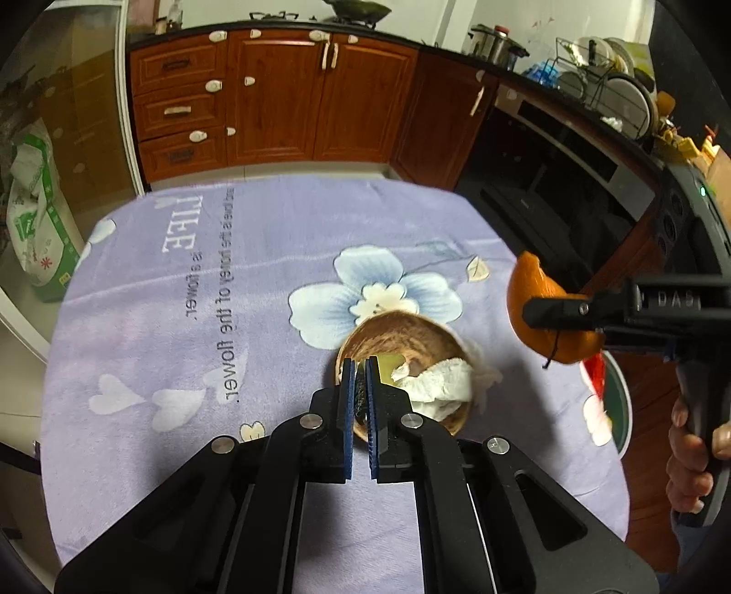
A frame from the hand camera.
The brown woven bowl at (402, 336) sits 21.4 centimetres from the camera.
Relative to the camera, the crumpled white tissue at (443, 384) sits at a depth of 17.2 centimetres.
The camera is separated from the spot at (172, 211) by 28.2 centimetres.
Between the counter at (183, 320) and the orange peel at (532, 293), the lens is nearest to the orange peel.
